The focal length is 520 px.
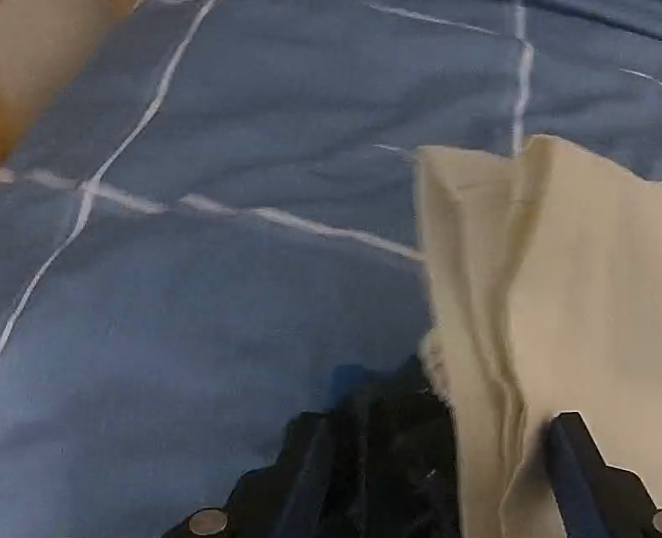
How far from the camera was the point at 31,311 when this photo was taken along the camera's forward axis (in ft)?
1.056

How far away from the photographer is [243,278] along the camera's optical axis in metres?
0.338

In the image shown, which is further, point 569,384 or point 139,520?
point 139,520

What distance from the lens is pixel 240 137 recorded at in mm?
403

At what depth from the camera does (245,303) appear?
0.329 metres

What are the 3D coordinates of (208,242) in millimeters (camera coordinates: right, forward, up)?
(-86, 353, 19)

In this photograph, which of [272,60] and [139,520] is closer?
[139,520]

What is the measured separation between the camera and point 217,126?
1.342 ft

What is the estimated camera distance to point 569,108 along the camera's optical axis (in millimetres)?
431

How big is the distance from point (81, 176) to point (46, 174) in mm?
40

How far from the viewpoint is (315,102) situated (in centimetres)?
42.0

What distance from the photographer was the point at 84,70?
478mm

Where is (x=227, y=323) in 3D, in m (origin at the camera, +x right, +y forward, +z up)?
(-0.066, 0.322, -0.033)

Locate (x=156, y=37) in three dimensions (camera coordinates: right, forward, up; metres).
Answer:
(-0.188, 0.474, 0.235)

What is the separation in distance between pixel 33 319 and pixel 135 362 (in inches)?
3.51

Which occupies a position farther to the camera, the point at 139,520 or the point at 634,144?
the point at 634,144

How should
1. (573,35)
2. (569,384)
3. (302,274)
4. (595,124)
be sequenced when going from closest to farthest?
(569,384) < (302,274) < (595,124) < (573,35)

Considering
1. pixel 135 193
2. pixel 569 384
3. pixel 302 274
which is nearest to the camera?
pixel 569 384

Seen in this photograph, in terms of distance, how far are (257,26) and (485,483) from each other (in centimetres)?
46.4

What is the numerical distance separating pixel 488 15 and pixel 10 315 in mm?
531

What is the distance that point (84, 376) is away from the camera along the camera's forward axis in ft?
0.997

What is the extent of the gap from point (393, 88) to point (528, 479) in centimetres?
38.3

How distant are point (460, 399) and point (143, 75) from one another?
0.448 m
